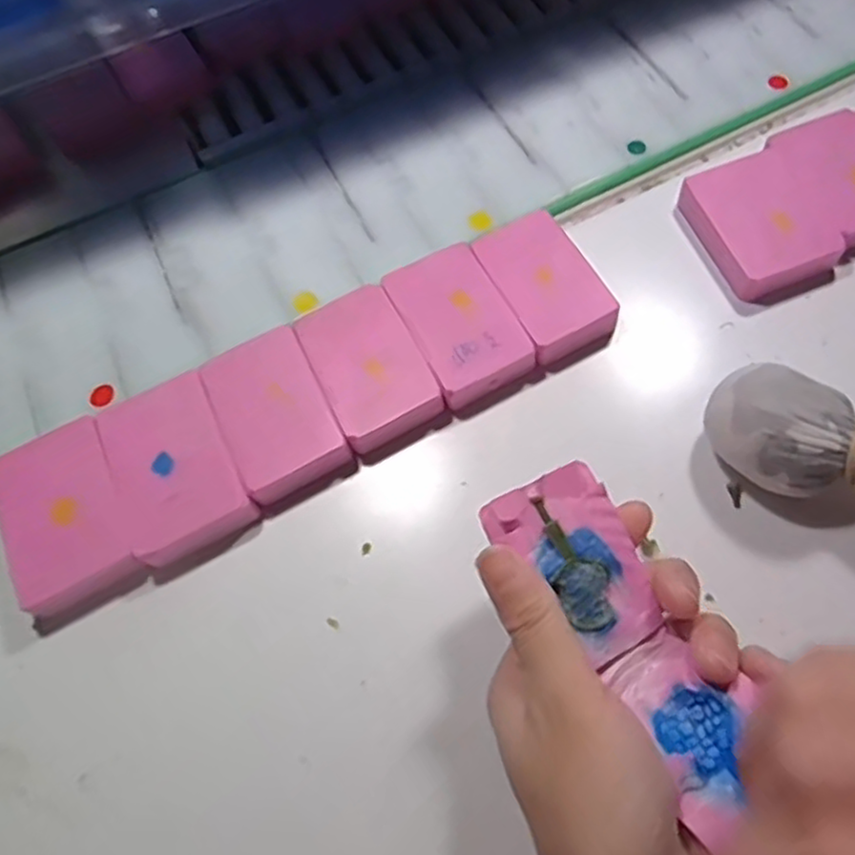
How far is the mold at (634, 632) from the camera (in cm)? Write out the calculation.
Edge pixels: (522, 485), (744, 809)
True size ≈ 12.7 cm
Size in pixels = √((744 - 522)² + (809 - 485)²) = 393 px
Focal length ≈ 700 px
Distance = focal length × true size / size in pixels = 700 × 12.7 / 393 = 22.6 cm
